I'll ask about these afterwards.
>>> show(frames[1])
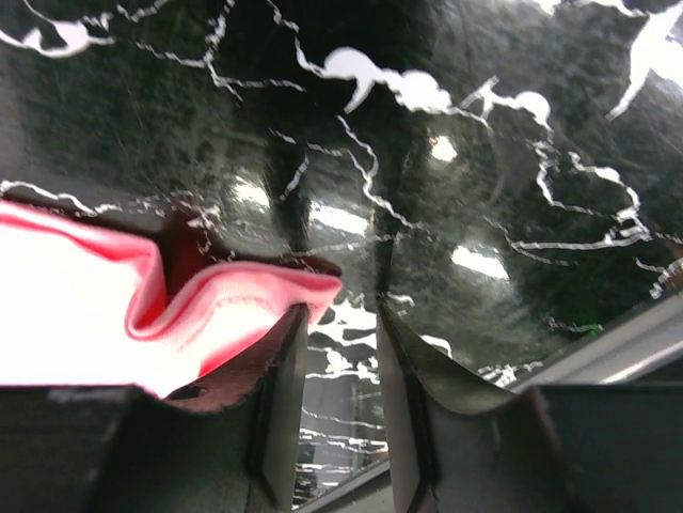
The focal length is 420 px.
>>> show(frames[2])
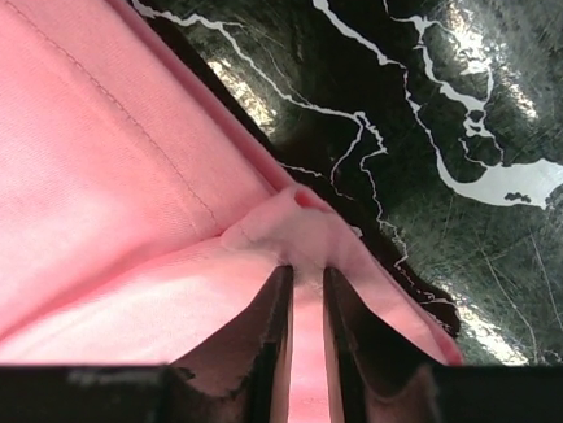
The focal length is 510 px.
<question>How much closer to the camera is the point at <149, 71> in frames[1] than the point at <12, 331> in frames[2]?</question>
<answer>0.098 m.</answer>
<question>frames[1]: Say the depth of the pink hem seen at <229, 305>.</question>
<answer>0.146 m.</answer>
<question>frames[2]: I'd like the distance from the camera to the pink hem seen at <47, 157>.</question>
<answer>0.135 m.</answer>
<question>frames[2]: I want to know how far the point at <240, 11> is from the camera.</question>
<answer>0.111 m.</answer>
